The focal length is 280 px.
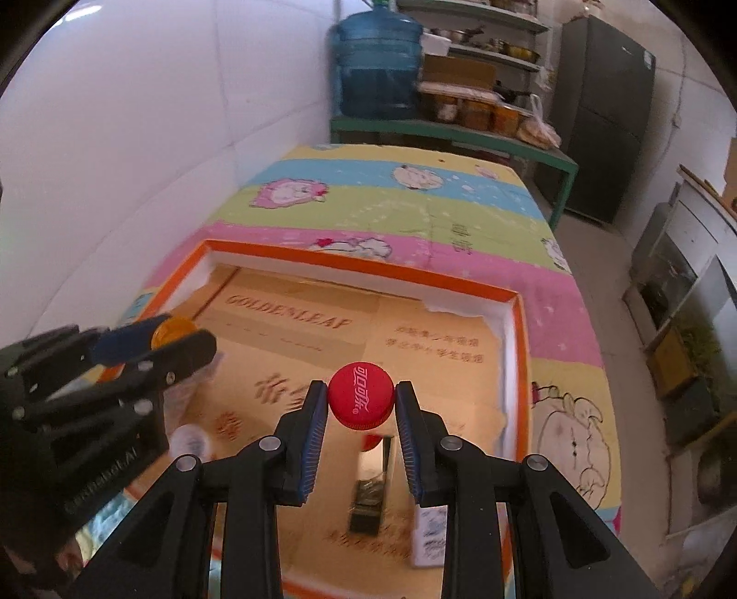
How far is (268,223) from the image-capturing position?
330mm

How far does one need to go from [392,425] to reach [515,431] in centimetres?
7.8

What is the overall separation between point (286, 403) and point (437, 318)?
5.21 inches

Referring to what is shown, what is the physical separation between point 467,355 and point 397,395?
106 millimetres

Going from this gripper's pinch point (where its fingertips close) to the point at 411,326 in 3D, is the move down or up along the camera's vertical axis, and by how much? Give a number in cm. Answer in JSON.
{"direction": "up", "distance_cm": 2.7}

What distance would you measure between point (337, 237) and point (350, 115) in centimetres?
72.1

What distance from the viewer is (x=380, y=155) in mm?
500

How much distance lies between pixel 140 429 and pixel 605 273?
5.651 feet

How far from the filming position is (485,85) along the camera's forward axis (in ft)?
2.138

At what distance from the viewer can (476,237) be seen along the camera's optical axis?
31.0 centimetres

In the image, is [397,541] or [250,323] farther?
[250,323]

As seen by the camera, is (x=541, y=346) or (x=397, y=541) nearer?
(x=397, y=541)

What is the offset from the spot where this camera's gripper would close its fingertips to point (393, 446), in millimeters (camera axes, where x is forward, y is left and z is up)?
(28, -17, -42)

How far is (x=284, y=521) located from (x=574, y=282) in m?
0.361

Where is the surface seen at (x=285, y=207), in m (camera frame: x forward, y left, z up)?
(0.358, 0.106, 0.147)

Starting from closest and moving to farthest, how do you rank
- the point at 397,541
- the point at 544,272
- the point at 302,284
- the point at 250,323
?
the point at 397,541 < the point at 250,323 < the point at 302,284 < the point at 544,272

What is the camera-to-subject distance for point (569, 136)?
3.675ft

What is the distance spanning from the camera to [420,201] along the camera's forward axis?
1.201 ft

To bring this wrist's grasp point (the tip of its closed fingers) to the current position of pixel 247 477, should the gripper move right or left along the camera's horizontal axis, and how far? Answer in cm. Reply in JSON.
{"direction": "left", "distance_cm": 3.2}

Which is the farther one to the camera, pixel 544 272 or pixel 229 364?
pixel 544 272

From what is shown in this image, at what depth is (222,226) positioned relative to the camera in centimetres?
33.2

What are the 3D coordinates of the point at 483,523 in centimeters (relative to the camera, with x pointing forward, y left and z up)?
(4.6, -2.6, -4.6)

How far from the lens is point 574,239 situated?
1277 millimetres

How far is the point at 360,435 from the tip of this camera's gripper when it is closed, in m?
0.050

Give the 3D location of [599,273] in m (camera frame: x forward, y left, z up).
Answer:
(1.095, -1.233, 0.220)

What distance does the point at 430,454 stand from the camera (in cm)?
7.6

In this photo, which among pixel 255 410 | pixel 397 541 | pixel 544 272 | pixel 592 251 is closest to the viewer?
pixel 397 541
